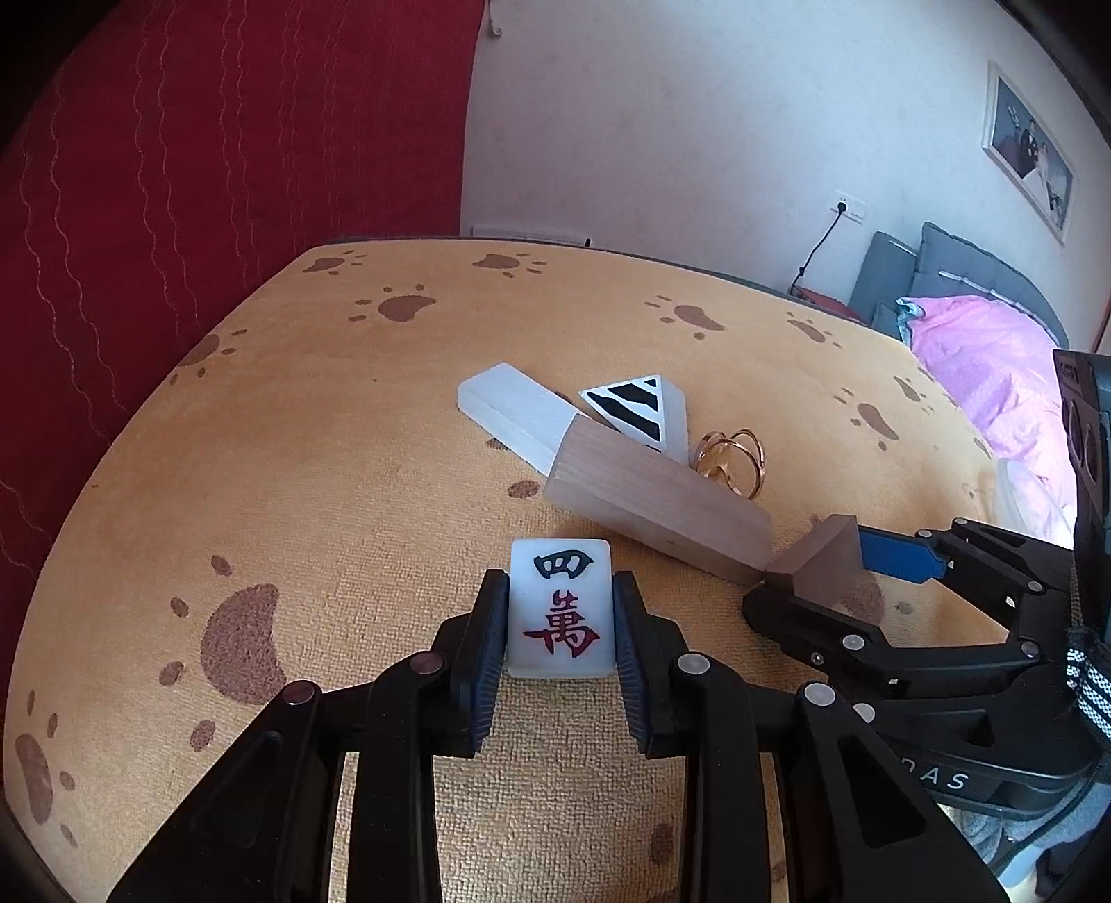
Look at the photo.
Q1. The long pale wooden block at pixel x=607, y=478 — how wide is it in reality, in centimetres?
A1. 3.2 cm

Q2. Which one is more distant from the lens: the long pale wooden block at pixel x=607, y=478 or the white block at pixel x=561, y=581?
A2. the long pale wooden block

